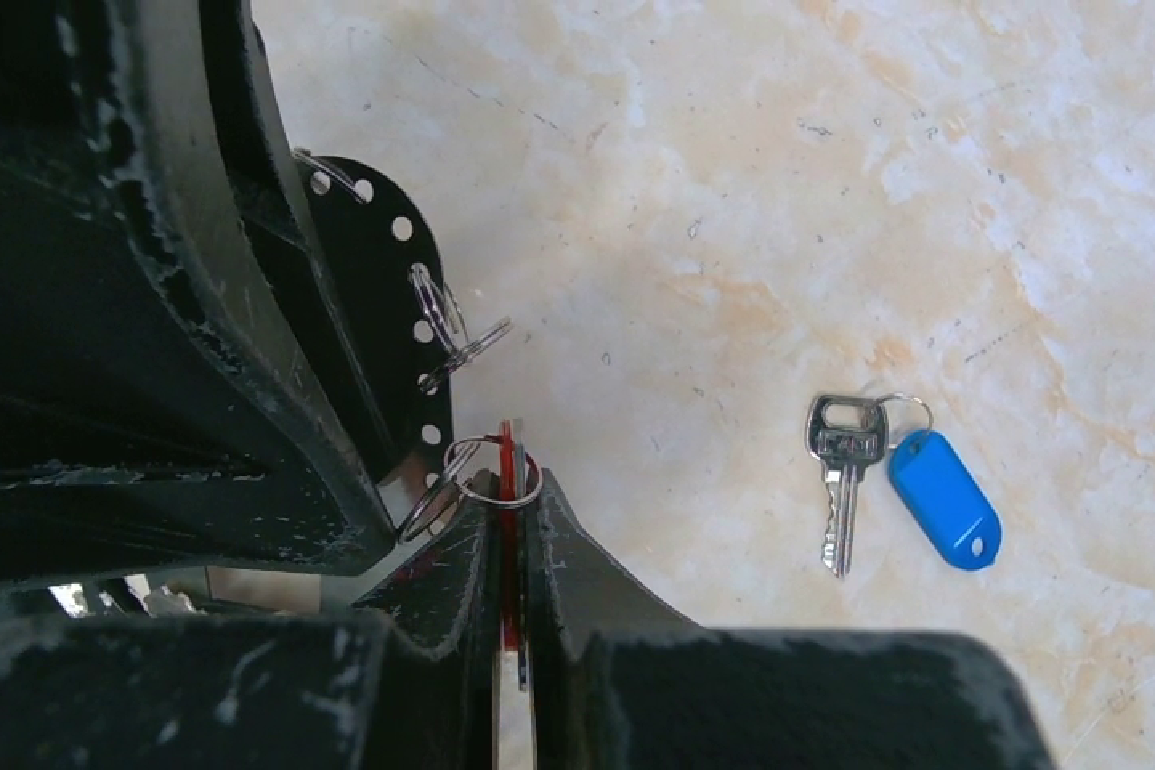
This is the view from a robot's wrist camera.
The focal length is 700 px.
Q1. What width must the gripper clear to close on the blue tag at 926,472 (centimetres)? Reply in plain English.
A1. For the blue tag at 926,472, the width is 2.1 cm.

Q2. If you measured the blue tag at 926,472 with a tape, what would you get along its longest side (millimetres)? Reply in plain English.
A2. From one end to the other, the blue tag at 926,472 is roughly 47 mm.

